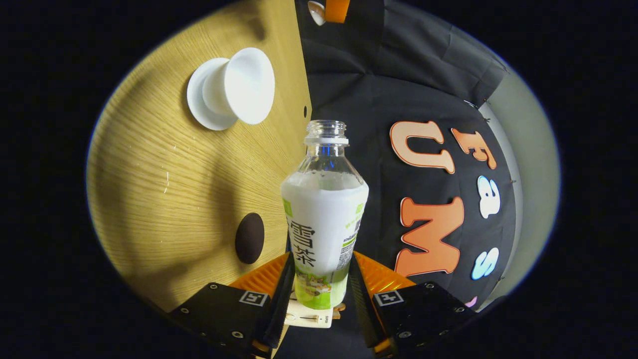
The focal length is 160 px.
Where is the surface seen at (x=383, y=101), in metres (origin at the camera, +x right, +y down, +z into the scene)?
(0.297, -0.443, 0.622)

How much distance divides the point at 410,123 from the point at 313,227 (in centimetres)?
69.8

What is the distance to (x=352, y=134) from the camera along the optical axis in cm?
61.0

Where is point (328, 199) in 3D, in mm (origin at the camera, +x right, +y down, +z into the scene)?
(4, 9, 77)

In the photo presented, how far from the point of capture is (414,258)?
0.402 m

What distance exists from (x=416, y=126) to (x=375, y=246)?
571 millimetres

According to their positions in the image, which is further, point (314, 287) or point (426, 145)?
point (426, 145)

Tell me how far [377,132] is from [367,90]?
0.296 m

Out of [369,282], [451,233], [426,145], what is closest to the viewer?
[369,282]

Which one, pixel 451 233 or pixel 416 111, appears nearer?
pixel 451 233

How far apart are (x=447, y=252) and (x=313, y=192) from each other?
0.609 metres

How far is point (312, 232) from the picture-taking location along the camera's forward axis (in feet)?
0.282

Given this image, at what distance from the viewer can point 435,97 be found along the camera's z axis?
0.565 m

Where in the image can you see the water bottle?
(324,219)

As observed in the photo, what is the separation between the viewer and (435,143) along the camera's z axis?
524mm

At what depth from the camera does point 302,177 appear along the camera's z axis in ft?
0.279

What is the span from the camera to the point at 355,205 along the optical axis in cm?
8.3

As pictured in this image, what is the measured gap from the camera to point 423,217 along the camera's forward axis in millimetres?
440
